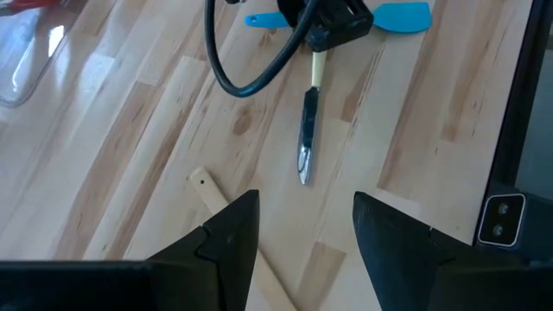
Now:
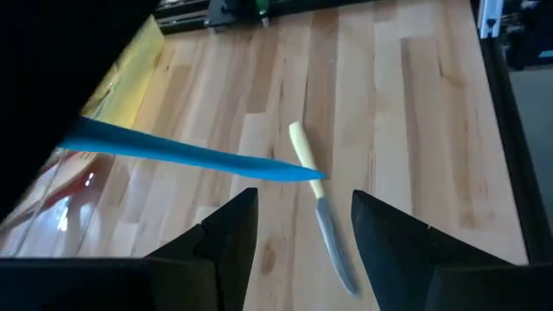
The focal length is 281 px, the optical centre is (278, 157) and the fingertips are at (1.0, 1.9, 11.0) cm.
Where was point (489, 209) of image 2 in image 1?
[474, 127]
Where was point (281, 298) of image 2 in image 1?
[247, 159]
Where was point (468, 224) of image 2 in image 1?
[449, 136]
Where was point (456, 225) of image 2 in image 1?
[438, 133]
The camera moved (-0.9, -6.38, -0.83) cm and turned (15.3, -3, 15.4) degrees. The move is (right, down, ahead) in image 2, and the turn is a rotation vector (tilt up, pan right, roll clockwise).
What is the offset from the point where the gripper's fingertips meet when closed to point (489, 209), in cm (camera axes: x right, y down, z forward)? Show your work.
In image 1: (474, 127)
Lens distortion: small
Corrected for the turn = (474, 127) rotated by (-15.3, 3, -15.4) degrees = (487, 147)
Shift in y = 147 - 209 = -62 px
Pixels from centre = 147 - 157 = -10 px
Depth = (focal length * move down - pixels from centre * move ahead) / shift = (281 * (-6.38) - (-10) * (-0.83)) / (-62) = (-1792.78 - 8.3) / (-62) = -1801.08 / (-62) = 29.0 cm
Right of the camera: about 22.1 cm
Down from the camera: about 5.4 cm
From the fingertips = (right, down, depth) - fingertips = (22.1, 5.4, 29.0) - (1.0, 1.9, 11.0) = (21.1, 3.5, 18.0) cm
Between the fingers? no
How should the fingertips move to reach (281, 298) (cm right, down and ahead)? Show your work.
In image 1: (247, 159)
Lens distortion: small
Corrected for the turn = (247, 159) rotated by (-15.3, 3, -15.4) degrees = (273, 242)
Shift in y = 242 - 298 = -56 px
Pixels from centre = 242 - 157 = 85 px
Depth = (focal length * move down - pixels from centre * move ahead) / shift = (281 * (-6.38) - 85 * (-0.83)) / (-56) = (-1792.78 - (-70.55)) / (-56) = -1722.23 / (-56) = 30.8 cm
Right of the camera = (x - centre x) * depth / focal length = (281 - 278) * 30.8 / 281 = 0.3 cm
Down from the camera = (y - centre y) * depth / focal length = (298 - 157) * 30.8 / 281 = 15.5 cm
From the fingertips = (right, down, depth) - fingertips = (0.3, 15.5, 30.8) - (1.0, 1.9, 11.0) = (-0.7, 13.6, 19.8) cm
Between the fingers? no
